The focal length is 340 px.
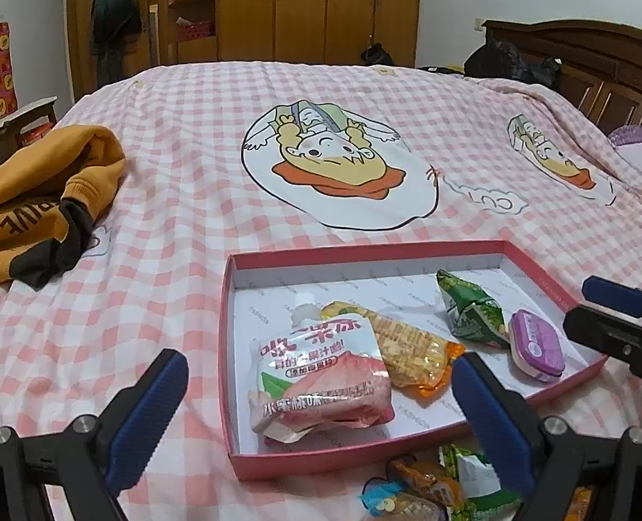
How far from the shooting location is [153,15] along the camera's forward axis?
204.2cm

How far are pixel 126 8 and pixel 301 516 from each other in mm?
3054

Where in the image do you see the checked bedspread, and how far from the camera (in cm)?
(157,224), 32.7 cm

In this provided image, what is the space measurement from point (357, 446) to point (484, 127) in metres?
0.721

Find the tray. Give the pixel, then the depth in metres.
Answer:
[388,250], 0.296 metres

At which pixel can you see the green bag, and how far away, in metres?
(471, 315), 0.221 metres

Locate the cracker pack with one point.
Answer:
[399, 348]

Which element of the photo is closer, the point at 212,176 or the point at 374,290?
the point at 374,290

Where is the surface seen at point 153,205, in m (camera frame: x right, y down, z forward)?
(-0.194, -0.064, 0.352)

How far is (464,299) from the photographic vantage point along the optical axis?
233 mm

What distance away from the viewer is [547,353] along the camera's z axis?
0.197 meters

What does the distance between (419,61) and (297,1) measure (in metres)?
1.158

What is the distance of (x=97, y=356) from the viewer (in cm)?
19.4

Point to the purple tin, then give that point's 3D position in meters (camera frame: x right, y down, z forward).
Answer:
(534,346), at (0.151, 0.061, 0.198)

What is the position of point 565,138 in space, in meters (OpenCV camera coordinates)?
(0.718, -0.356, 0.744)

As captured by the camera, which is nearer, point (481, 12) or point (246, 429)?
point (246, 429)

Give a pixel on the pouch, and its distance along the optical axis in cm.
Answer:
(318,375), 16.2 cm

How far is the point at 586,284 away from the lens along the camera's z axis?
0.607ft

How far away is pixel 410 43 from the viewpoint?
240.2 cm

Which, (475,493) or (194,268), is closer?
(475,493)

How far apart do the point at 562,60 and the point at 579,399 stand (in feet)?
5.809

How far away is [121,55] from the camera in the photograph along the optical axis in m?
2.097

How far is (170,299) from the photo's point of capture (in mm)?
248
